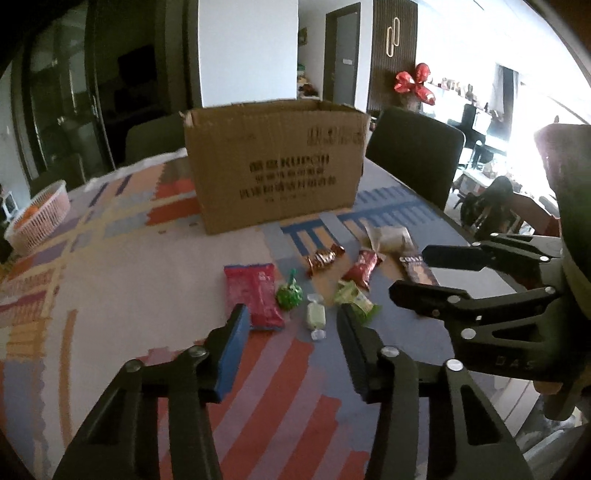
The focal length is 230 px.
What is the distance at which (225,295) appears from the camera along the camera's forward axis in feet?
0.758

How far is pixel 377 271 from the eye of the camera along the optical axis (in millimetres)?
256

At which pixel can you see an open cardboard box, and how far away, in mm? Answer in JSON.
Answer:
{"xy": [274, 166], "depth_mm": 260}

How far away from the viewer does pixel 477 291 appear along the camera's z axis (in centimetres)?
23.0

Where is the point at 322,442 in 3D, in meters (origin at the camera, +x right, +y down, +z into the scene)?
(0.023, 0.148, 0.128)

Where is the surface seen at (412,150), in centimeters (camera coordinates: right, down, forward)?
(43.1, -36.3, 67.9)

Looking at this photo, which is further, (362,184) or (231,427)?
(362,184)

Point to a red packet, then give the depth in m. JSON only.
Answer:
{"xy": [254, 295], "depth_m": 0.213}

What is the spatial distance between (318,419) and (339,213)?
281mm

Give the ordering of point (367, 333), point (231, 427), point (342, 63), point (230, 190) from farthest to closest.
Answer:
1. point (342, 63)
2. point (230, 190)
3. point (231, 427)
4. point (367, 333)

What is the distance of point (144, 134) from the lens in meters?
0.608

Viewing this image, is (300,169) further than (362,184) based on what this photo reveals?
No

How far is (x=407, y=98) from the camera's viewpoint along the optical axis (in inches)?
78.58

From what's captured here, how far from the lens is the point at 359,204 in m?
0.363

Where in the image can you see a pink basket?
(41, 215)

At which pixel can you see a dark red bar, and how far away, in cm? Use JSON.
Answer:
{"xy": [364, 268], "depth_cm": 23.5}

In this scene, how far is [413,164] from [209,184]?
72.7 cm

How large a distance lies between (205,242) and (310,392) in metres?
0.225

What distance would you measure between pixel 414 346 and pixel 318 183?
23.4 centimetres

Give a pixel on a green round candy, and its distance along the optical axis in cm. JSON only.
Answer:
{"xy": [288, 293], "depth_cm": 20.9}

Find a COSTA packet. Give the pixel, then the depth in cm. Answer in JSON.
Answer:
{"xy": [417, 270], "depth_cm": 24.8}

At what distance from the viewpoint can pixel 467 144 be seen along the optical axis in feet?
8.288

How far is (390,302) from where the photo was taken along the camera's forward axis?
22.6 centimetres
